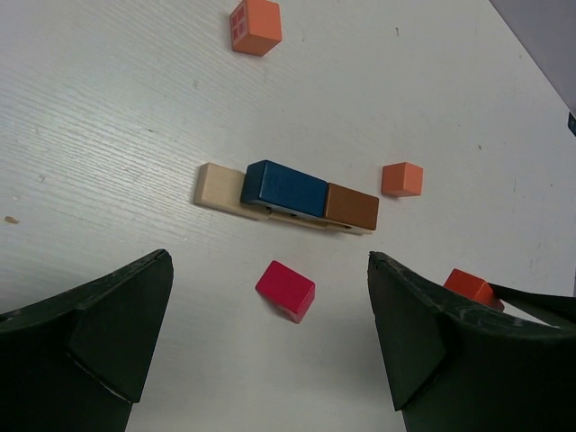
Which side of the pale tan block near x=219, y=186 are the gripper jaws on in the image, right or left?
Right.
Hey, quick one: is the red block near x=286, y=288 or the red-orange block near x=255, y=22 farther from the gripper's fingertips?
The red-orange block.
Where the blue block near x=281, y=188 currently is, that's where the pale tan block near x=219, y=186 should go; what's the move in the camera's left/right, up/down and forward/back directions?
Right 4.6 cm / down 0.2 cm / back 0.5 cm.
